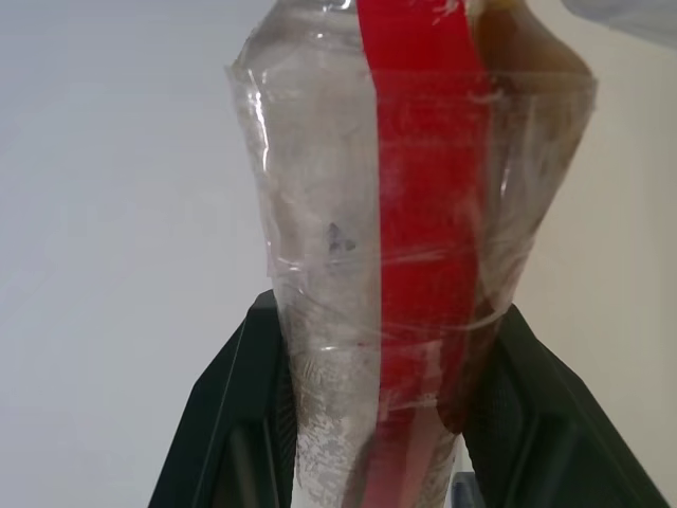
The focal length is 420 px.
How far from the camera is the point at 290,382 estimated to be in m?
0.072

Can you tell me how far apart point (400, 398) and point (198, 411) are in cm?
3.1

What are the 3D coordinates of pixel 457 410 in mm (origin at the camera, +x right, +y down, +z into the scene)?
(20, 26, 70)

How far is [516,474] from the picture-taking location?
0.206ft

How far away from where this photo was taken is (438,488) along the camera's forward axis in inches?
3.24

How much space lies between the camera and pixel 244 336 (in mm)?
69

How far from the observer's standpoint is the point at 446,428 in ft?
0.234

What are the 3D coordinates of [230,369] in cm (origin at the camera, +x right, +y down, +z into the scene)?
(-1.7, 1.8, 6.5)

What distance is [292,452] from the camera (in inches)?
2.92

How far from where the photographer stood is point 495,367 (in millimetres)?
65

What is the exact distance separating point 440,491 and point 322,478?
25 millimetres

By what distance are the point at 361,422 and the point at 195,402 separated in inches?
1.07

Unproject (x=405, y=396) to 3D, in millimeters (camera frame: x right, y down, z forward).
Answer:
(11, 22, 67)

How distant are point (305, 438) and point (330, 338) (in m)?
0.025

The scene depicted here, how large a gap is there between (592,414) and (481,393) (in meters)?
0.017

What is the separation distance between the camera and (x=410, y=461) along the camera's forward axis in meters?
0.074

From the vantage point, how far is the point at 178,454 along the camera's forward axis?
0.058 metres
